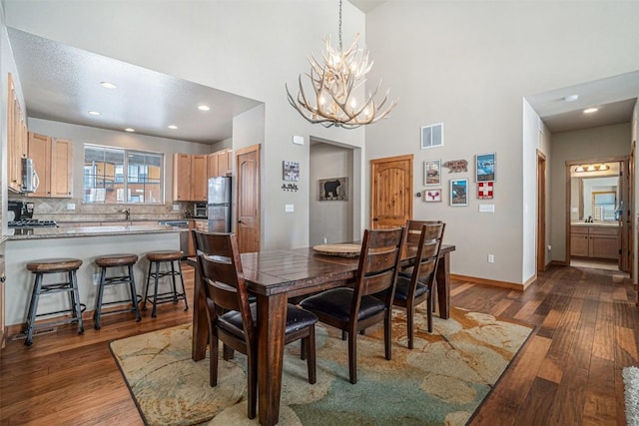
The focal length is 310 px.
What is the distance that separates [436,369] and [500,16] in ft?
15.7

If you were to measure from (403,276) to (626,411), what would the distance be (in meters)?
1.50

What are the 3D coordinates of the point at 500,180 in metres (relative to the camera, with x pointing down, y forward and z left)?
(-0.47, 4.37, -2.58)

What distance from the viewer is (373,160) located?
5.86 metres

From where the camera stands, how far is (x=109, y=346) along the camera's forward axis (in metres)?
2.42

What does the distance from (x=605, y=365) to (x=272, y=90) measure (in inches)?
182

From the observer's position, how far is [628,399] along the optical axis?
177 cm

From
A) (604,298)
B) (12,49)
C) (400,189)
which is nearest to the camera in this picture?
(12,49)

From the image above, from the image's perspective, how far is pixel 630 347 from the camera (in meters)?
2.43

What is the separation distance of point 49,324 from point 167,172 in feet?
15.2

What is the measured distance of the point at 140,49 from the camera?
10.9 ft

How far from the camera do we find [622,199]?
5.69 meters

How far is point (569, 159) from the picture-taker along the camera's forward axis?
240 inches

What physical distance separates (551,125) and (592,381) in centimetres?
527

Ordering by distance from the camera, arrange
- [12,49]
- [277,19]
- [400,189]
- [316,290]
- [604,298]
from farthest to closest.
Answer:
[400,189]
[277,19]
[604,298]
[12,49]
[316,290]

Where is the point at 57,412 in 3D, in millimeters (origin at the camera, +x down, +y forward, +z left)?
(1066, 1641, 1399)

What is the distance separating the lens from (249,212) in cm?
482

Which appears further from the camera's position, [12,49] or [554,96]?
[554,96]

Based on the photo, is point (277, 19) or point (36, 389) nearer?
point (36, 389)

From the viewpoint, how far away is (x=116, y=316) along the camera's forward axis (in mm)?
3080

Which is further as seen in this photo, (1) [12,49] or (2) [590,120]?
(2) [590,120]

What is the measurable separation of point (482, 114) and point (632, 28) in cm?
166

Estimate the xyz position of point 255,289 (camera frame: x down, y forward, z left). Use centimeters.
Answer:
(37, 150, 31)
